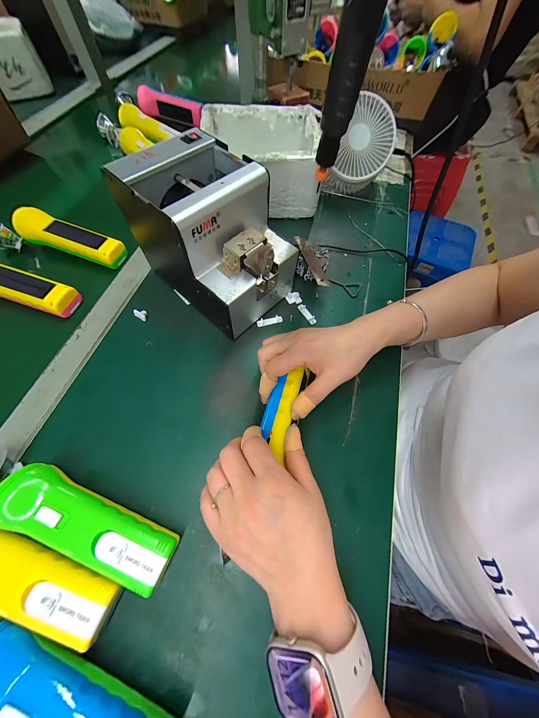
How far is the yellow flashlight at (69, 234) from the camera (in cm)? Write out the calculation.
Edge pixels: (11, 217), (124, 260)
Physical span ≈ 18.5 cm
Apparent span = √((124 − 11)² + (260 − 217)²) = 121 px
Focal length ≈ 240 px
Depth = focal length × physical span / apparent span = 240 × 18.5 / 121 = 36.7 cm
